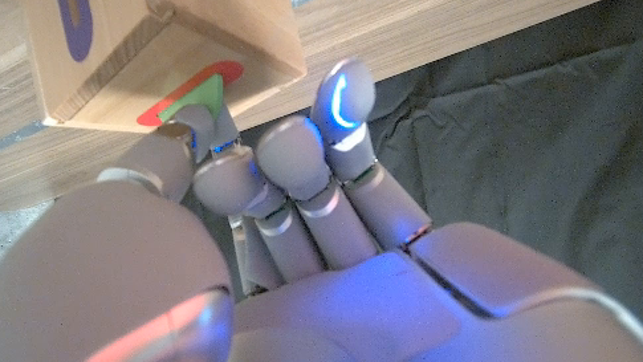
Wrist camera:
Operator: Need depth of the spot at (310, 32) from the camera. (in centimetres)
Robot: About 29.8 centimetres from the camera.
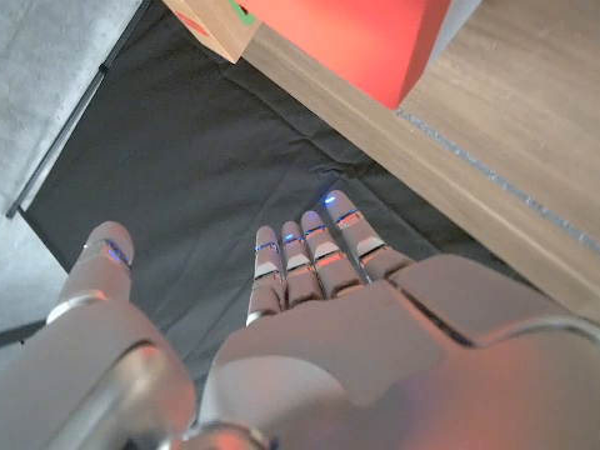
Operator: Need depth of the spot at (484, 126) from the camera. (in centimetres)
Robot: About 28.6 centimetres from the camera.
